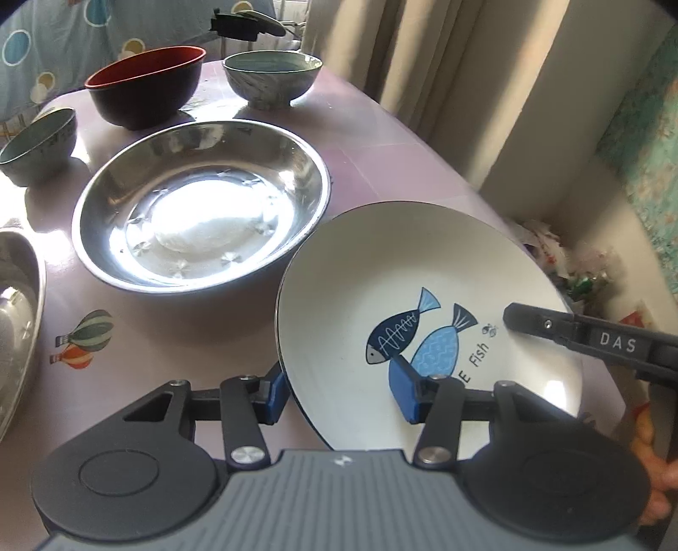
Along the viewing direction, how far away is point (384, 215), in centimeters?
20.0 centimeters, roughly.
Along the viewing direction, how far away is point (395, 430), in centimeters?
14.3 centimeters, roughly.
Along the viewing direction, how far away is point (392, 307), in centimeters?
19.2 centimeters, roughly.
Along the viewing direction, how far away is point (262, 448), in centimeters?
6.3 centimeters, roughly.
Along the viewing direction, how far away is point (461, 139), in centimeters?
84.2 centimeters, roughly.
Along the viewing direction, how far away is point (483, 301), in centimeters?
20.9 centimeters, roughly.
